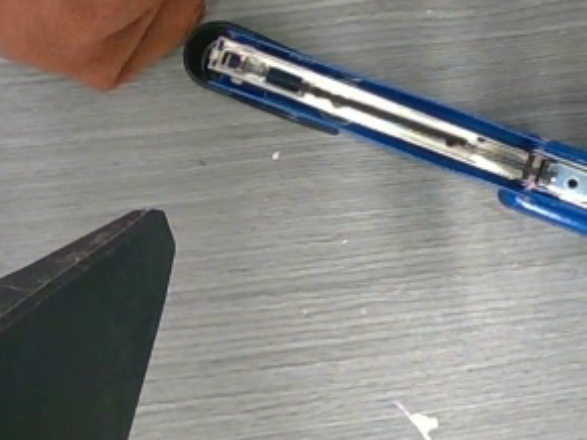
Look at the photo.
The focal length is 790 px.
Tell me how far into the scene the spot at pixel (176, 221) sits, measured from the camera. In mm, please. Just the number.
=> 337
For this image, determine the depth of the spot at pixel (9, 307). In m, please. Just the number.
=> 0.102
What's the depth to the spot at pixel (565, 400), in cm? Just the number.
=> 32.9
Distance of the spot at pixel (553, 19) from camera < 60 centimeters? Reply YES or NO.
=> YES
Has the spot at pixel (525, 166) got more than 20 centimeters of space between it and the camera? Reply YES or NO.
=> YES
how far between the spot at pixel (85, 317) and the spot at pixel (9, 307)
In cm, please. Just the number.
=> 1.7
